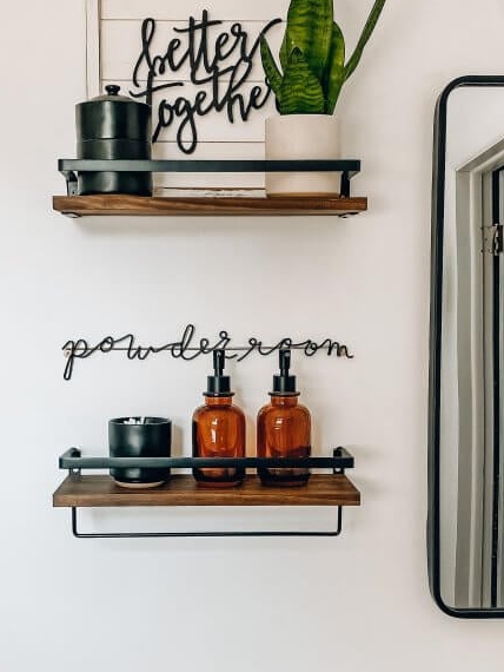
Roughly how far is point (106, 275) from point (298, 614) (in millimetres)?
568

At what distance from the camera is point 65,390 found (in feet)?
4.74

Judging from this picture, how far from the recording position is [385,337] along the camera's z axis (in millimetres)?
1465

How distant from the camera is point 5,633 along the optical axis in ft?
4.72

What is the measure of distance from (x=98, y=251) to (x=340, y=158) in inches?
14.5

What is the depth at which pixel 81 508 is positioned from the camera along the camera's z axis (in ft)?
4.74

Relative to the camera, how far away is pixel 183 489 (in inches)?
53.2

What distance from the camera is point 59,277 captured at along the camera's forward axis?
1443 millimetres

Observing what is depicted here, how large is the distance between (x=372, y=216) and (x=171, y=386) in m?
0.38

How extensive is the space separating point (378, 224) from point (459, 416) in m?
0.30

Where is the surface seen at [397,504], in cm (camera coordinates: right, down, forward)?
(21, 25, 146)

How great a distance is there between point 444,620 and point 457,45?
0.83 m

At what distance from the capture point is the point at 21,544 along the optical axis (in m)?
1.44

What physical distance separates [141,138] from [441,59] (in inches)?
17.6

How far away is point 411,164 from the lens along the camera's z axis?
4.82 ft

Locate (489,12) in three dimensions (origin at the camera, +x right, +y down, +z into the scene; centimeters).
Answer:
(34, -46, 147)

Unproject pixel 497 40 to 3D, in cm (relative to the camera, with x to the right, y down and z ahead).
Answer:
(35, -42, 147)

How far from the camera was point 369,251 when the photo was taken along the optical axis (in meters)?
1.46
